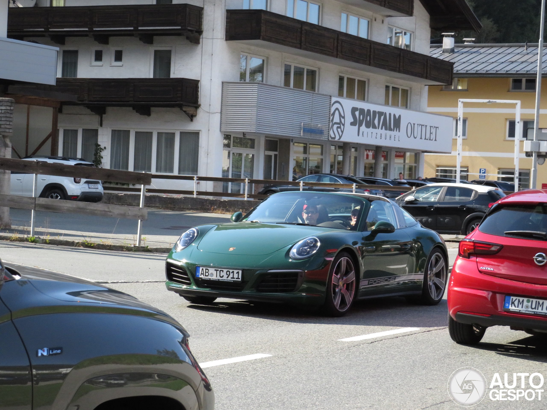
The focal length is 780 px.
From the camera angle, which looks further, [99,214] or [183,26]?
[183,26]

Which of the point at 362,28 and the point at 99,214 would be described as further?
the point at 362,28

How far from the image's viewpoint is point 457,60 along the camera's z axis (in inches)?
2352

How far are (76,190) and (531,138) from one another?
1716cm

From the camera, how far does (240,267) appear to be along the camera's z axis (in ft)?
26.9

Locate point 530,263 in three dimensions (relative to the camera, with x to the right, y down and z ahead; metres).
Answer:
(2.19, 0.50, 6.65)

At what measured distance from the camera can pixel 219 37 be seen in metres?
32.7

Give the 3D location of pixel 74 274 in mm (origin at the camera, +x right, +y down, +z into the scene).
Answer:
(-2706, 949, 10578)

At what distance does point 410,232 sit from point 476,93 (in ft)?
168

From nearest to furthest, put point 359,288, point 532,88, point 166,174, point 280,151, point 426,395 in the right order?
point 426,395 < point 359,288 < point 166,174 < point 280,151 < point 532,88

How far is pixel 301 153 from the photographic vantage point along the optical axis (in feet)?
126

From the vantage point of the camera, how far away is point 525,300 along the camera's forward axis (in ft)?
21.7

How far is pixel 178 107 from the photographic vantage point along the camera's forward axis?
107ft

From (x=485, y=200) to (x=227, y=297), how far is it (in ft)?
46.0

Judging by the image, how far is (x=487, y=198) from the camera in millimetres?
21328

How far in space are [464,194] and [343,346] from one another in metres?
15.5

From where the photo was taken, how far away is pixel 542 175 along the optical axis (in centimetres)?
5641

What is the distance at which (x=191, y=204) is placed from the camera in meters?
28.8

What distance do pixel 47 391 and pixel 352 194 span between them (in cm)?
770

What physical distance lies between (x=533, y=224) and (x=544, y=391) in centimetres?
167

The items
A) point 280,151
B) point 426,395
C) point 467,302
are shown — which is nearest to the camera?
point 426,395

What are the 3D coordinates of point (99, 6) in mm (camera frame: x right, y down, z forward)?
(-7440, -8452, 33250)

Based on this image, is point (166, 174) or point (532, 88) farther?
point (532, 88)
